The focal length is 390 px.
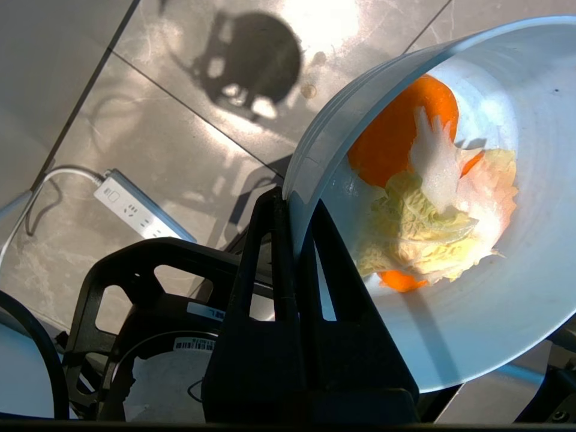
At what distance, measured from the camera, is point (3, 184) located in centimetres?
48.6

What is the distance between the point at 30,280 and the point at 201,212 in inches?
16.84

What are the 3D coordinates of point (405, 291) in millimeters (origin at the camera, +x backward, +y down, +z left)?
(-218, 42, -64)

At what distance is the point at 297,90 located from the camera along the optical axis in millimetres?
644

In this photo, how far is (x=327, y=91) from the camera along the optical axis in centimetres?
64.9

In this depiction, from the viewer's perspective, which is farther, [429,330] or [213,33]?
[213,33]

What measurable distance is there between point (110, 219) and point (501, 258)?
0.697m

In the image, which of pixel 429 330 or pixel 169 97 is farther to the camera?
pixel 169 97

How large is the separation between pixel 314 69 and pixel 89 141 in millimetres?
412

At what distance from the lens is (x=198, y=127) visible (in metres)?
0.666

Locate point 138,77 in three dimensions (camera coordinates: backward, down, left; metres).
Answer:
(-0.623, -0.230, 0.246)

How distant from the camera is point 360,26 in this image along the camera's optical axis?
60.2 cm

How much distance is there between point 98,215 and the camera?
2.398ft

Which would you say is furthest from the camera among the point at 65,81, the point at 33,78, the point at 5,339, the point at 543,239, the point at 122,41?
the point at 5,339

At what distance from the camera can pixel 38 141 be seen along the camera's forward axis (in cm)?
52.3

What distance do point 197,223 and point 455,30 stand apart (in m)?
0.543

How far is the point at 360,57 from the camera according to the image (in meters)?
0.623

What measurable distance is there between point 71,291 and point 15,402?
236 mm

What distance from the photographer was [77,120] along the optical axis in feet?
2.118

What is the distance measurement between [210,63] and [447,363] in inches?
22.32

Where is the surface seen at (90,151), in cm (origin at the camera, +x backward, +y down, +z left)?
(-67.3, -11.7, 35.8)

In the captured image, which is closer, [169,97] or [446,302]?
[446,302]

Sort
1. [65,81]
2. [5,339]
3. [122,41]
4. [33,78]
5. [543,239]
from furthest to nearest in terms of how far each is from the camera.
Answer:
1. [5,339]
2. [122,41]
3. [65,81]
4. [33,78]
5. [543,239]
